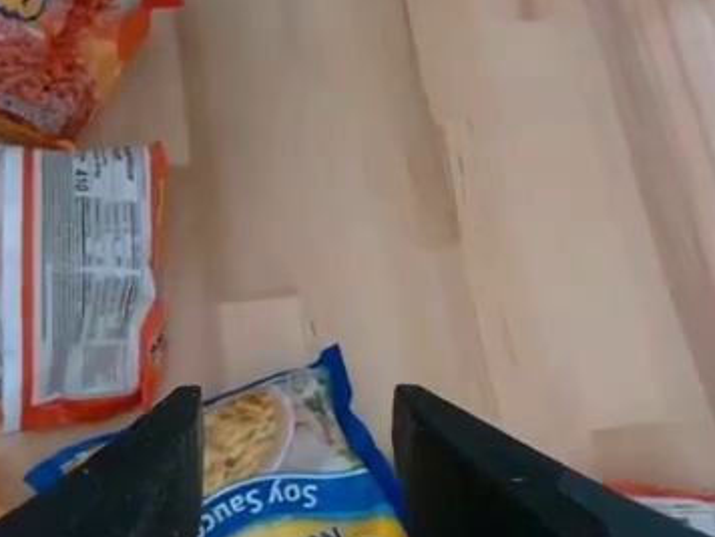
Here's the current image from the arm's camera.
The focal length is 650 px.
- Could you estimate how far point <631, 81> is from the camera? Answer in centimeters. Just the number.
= 42.8
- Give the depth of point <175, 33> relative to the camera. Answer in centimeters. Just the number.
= 36.7
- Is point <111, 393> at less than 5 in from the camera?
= No.
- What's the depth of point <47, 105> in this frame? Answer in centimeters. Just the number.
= 30.1
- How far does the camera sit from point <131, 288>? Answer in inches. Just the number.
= 11.1
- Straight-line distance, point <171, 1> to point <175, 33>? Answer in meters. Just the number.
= 0.022
